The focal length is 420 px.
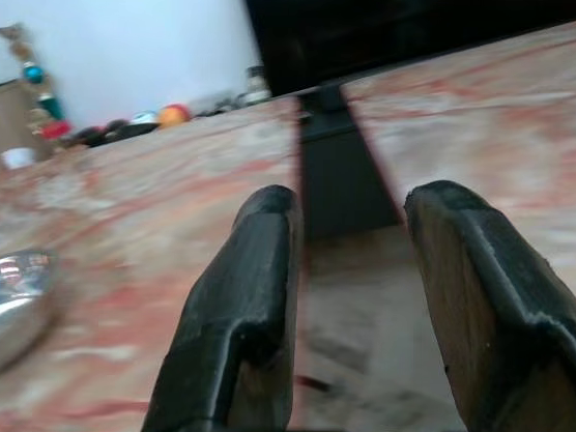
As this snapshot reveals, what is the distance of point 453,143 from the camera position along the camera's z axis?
0.475m

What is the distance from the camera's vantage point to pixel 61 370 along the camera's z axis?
29.8cm

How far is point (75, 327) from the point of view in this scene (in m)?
0.339

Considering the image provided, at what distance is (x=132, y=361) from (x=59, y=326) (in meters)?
0.095

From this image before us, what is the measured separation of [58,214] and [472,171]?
1.902 ft

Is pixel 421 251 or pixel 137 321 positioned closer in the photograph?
pixel 421 251

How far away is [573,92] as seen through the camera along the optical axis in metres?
0.544

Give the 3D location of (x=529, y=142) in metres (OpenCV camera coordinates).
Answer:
(0.263, -0.080, 0.441)

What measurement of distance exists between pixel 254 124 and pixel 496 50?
55.5 centimetres

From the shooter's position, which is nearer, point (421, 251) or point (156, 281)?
point (421, 251)

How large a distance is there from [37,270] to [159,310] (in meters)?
0.132

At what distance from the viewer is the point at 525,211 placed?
34.6 cm

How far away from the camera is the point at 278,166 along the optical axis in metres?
0.588

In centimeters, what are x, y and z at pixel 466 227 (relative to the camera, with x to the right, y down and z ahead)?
(3.0, 0.2, 7.0)

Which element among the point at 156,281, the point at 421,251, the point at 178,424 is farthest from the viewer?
the point at 156,281

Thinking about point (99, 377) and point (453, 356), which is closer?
point (453, 356)

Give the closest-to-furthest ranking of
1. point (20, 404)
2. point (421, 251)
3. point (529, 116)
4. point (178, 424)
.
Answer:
point (178, 424), point (421, 251), point (20, 404), point (529, 116)

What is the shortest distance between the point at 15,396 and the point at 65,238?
0.946 ft

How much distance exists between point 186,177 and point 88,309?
1.035 ft

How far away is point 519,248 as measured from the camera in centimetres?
6.5

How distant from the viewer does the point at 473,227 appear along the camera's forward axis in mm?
69

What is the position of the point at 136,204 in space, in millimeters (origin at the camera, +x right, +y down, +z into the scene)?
(-213, -16, 589)

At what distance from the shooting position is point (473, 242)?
0.067 meters
